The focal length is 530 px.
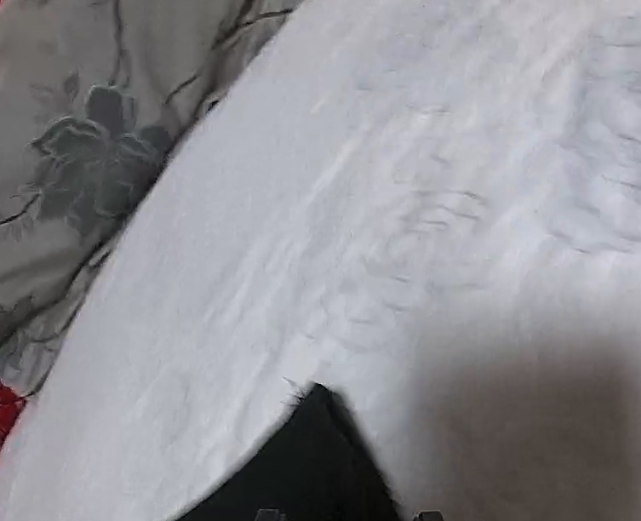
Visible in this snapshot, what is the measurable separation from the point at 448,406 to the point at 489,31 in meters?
0.19

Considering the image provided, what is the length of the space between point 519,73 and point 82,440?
1.370 ft

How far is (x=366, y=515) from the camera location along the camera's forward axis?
0.570ft

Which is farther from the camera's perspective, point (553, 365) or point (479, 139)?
point (479, 139)

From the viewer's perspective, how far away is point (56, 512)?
39.9 cm

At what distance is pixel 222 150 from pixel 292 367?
0.24m

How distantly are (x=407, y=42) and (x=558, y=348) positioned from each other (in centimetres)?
21.1

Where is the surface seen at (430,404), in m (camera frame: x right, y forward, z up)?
(0.039, 0.180, -0.050)

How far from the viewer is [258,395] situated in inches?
9.80

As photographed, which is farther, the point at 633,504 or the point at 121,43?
the point at 121,43

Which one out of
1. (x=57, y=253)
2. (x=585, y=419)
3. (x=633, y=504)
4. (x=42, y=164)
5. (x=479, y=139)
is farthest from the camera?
(x=57, y=253)

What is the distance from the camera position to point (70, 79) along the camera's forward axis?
45.1cm

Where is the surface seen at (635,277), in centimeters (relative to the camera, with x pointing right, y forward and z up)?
(9.7, 14.5, 0.0)

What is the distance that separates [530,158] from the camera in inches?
7.65

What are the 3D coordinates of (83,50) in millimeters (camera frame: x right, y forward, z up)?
(-218, 440, 210)

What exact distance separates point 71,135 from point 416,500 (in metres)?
0.47

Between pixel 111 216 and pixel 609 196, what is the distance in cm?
51.4

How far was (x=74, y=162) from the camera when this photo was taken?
495mm

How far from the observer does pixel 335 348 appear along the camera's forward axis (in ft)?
0.74

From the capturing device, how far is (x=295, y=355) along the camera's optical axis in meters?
0.24

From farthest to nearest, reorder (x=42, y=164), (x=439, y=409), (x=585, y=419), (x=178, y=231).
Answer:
1. (x=42, y=164)
2. (x=178, y=231)
3. (x=439, y=409)
4. (x=585, y=419)

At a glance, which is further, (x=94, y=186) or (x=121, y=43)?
(x=94, y=186)

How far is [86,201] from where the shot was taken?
1.732ft
